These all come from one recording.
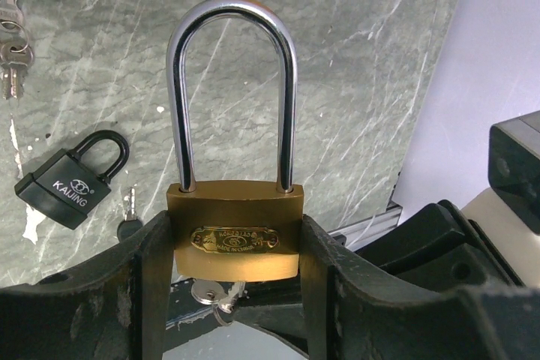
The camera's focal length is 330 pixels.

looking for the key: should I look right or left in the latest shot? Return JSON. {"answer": "left"}
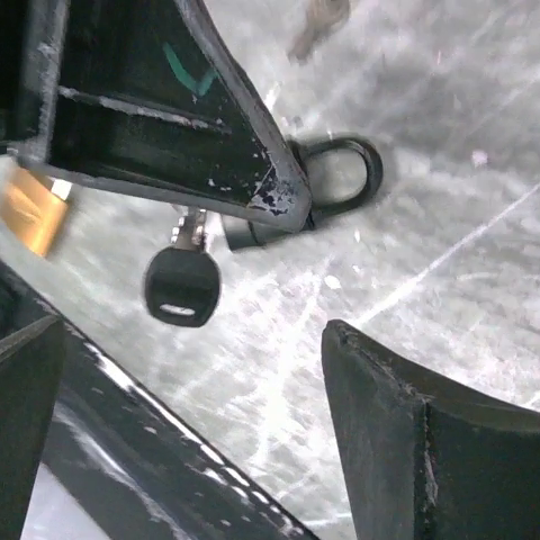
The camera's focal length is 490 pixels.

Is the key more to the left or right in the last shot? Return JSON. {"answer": "left"}
